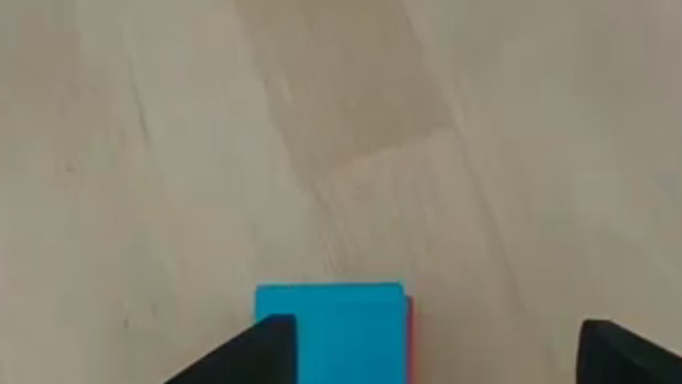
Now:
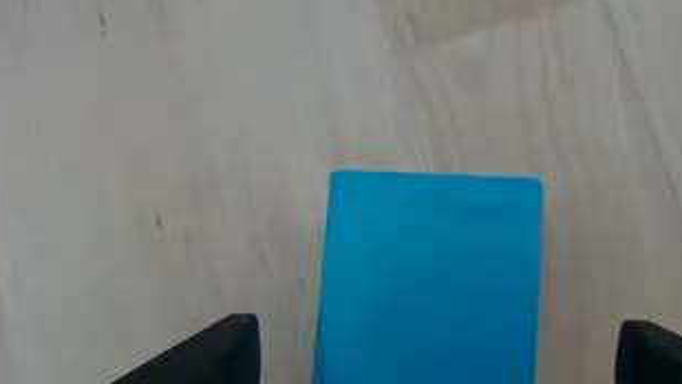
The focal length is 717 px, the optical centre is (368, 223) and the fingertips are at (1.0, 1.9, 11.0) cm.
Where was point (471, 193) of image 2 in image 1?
[357, 296]
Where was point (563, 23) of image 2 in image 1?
[429, 151]
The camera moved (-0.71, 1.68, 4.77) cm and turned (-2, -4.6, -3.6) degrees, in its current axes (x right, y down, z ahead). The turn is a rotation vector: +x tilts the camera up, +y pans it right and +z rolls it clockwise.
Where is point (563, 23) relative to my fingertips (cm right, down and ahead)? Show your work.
In image 1: (429, 151)
Lens distortion: small
With the camera's turn undone = (429, 151) rotated by (2, 4.6, 3.6) degrees = (493, 131)
Parallax in y = 131 - 23 = 108 px
Pixels from centre = 131 - 223 = -92 px
Depth = (focal length × move down - pixels from centre × move ahead) / parallax = (717 × 1.68 - (-92) × 4.77) / 108 = (1204.56 - (-438.84)) / 108 = 1643.4 / 108 = 15.2 cm
Right of the camera = (x - centre x) × depth / focal length = (563 - 368) × 15.2 / 717 = 4.1 cm
Down from the camera = (y - centre y) × depth / focal length = (23 - 223) × 15.2 / 717 = -4.2 cm
From the fingertips = (right, down, depth) - fingertips = (4.1, -4.2, 15.2) - (1.0, 1.9, 11.0) = (3.1, -6.1, 4.2) cm
Between the fingers? no
